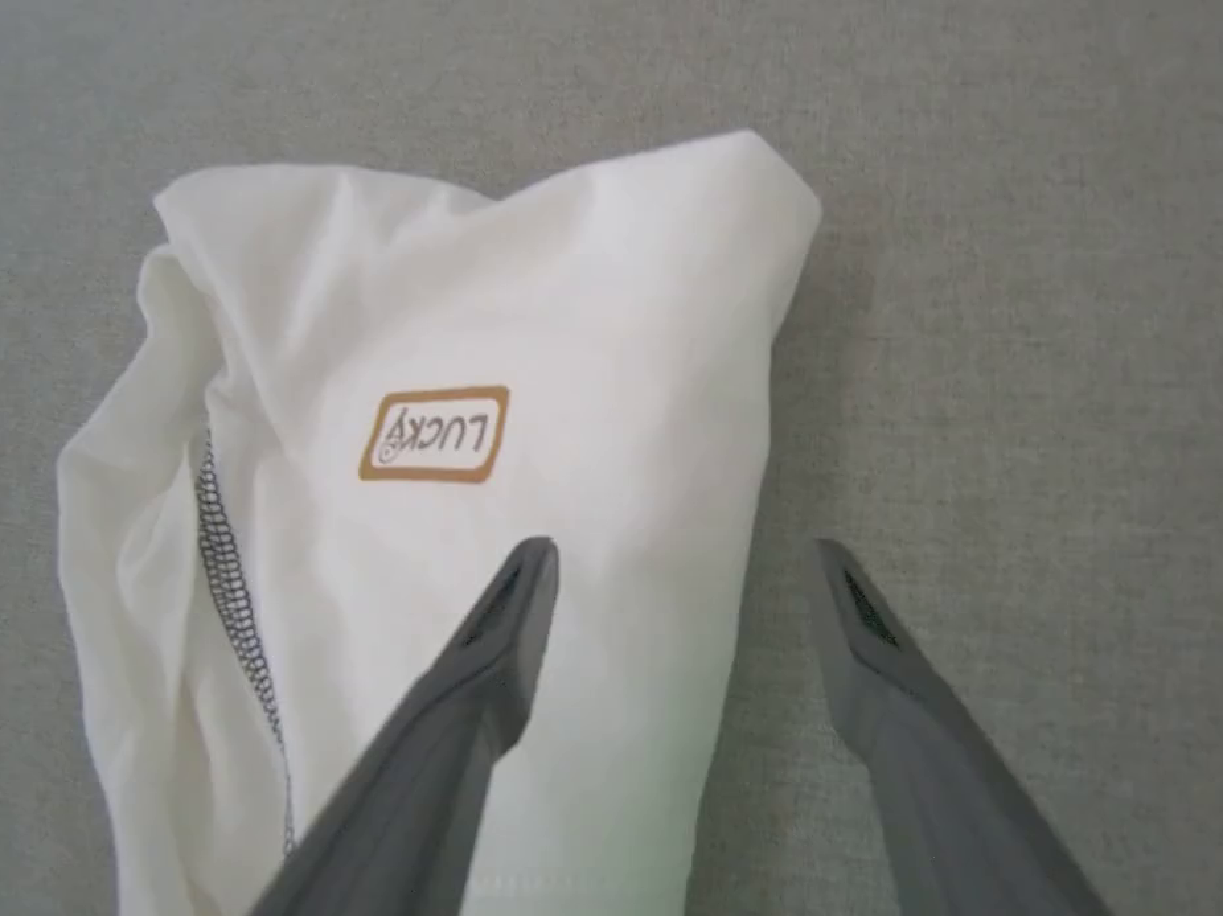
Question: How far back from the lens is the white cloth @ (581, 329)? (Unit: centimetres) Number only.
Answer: 14.1

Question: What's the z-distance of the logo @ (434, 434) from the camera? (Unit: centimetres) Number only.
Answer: 15.0

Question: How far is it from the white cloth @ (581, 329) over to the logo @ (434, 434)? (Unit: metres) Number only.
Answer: 0.042

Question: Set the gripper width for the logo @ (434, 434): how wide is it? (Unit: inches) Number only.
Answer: 0.8

